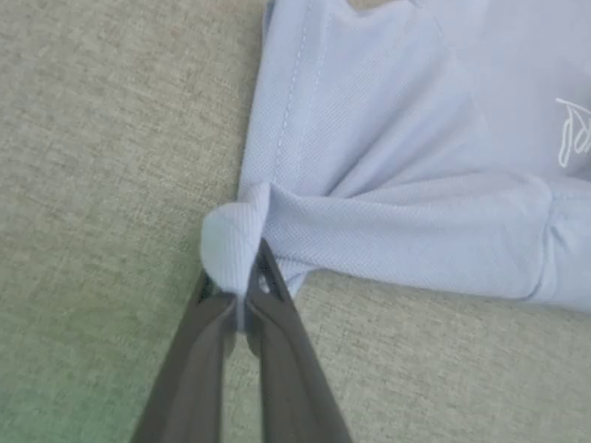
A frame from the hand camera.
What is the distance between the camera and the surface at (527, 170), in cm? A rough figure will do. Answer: 17
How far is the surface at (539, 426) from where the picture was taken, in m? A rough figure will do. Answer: 0.15
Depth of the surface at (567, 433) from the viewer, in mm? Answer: 156
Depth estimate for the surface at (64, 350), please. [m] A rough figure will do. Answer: 0.09
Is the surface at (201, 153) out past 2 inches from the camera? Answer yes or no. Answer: yes
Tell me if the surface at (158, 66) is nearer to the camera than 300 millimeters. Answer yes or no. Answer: yes
